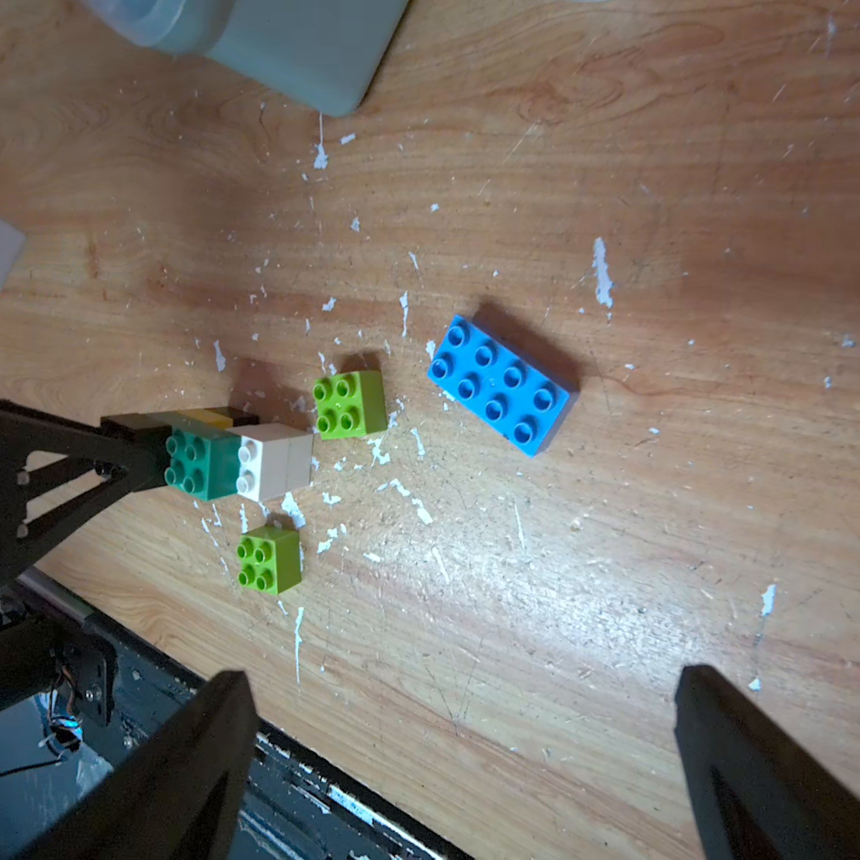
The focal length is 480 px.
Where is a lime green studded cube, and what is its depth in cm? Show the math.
Position in the image: (351, 404)
Edges: (316, 409), (385, 400)
Span in the image = sqrt((385 - 316)^2 + (409 - 400)^2) = 70 px
Physical span ≈ 3.7 cm
Depth = focal length * physical span / span in the image = 480 * 3.7 / 70 = 25.4 cm
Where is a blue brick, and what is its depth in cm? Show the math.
Position in the image: (518, 401)
Edges: (439, 347), (556, 429)
Span in the image = sqrt((556 - 439)^2 + (429 - 347)^2) = 143 px
Physical span ≈ 6.5 cm
Depth = focal length * physical span / span in the image = 480 * 6.5 / 143 = 21.8 cm
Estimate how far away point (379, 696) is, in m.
0.29
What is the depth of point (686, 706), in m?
0.09
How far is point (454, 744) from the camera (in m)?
0.27
